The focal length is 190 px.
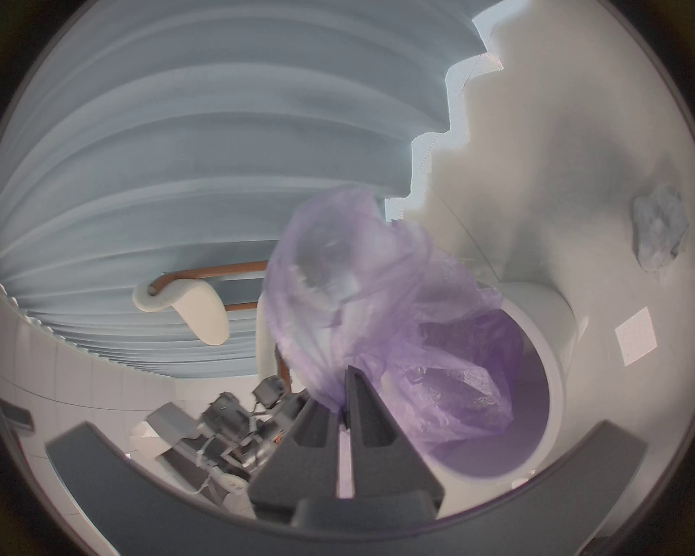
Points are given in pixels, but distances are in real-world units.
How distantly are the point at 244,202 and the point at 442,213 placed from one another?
51.9cm

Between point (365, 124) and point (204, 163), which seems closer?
point (204, 163)

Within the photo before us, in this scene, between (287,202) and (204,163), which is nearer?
(204,163)

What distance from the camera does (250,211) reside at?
0.459 meters

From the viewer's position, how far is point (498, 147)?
0.841 feet

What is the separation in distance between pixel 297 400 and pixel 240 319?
2.851 ft

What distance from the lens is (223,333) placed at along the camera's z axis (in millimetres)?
680

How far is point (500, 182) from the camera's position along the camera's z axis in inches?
10.81

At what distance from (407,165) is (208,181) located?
48.0cm

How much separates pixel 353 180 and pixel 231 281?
0.609 m

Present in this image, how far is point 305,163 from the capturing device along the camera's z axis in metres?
0.357

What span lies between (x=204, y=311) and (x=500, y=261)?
895mm

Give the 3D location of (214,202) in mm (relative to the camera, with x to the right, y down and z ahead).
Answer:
(-350, -203, 415)

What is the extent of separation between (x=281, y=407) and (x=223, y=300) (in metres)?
0.659

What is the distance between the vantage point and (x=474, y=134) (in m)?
0.298

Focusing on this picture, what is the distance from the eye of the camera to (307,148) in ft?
1.148

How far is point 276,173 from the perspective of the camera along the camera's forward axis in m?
0.339

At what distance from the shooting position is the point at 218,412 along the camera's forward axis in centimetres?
18.1

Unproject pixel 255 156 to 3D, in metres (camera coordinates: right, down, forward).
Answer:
(-0.184, -0.246, 0.315)

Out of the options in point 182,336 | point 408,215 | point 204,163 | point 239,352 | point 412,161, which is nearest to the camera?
point 204,163

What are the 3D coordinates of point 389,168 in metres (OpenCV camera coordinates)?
(0.109, -0.281, 0.434)

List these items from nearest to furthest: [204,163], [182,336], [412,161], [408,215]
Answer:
1. [204,163]
2. [412,161]
3. [408,215]
4. [182,336]

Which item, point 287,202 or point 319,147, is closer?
point 319,147
